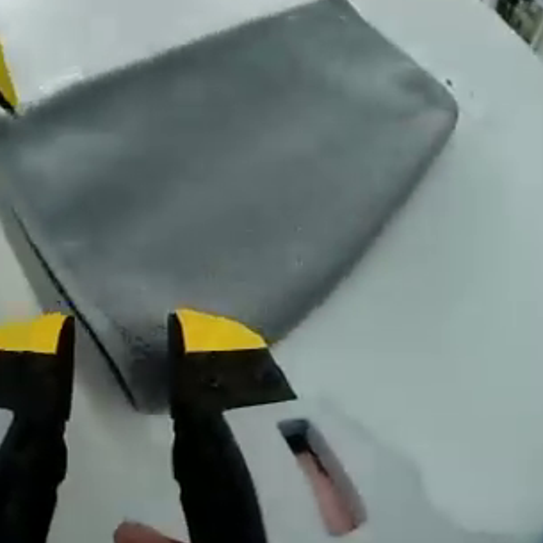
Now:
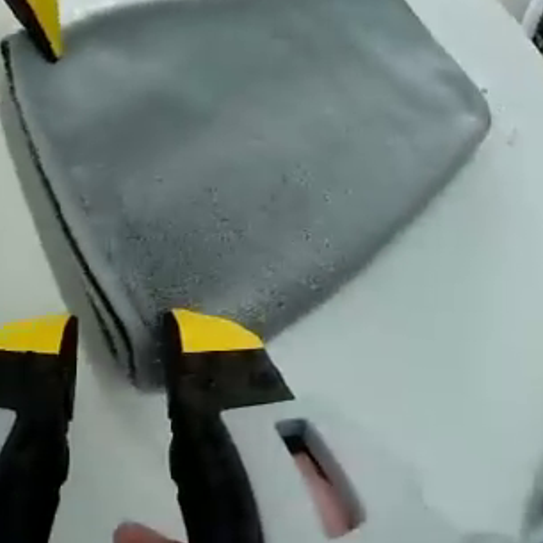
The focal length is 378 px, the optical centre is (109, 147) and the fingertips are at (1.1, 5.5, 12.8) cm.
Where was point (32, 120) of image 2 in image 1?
[16, 199]
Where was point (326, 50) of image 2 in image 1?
[286, 81]
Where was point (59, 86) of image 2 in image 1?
[37, 161]
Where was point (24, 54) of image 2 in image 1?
[1, 138]
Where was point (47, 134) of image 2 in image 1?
[34, 211]
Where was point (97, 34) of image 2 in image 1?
[67, 105]
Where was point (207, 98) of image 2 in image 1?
[175, 152]
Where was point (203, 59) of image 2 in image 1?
[171, 114]
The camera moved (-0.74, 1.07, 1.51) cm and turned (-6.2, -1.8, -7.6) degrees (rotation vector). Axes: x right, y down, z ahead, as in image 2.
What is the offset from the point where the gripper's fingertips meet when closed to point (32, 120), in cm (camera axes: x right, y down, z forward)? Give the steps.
Match in image 1: (16, 199)
Lens distortion: too large to triangulate
Depth ≈ 16.4 cm
Right of the camera = (x − centre x) × depth ÷ focal length = (32 − 109) × 16.4 ÷ 378 = -3.3 cm
Down from the camera = (y − centre y) × depth ÷ focal length = (120 − 147) × 16.4 ÷ 378 = -1.2 cm
From the fingertips = (right, down, depth) − fingertips = (-3.3, -1.2, 16.4) − (1.1, 5.5, 12.8) = (-4.4, -6.7, 3.6) cm
Is that point where the fingertips would close? no
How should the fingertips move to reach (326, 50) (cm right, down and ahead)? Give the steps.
Match in image 1: (286, 81)
Lens distortion: too large to triangulate
Depth ≈ 20.8 cm
Right of the camera ≈ 14.0 cm
Down from the camera ≈ -6.2 cm
From the fingertips = (right, down, depth) − fingertips = (14.0, -6.2, 20.8) − (1.1, 5.5, 12.8) = (12.9, -11.7, 8.0) cm
Is that point where the fingertips would close? no
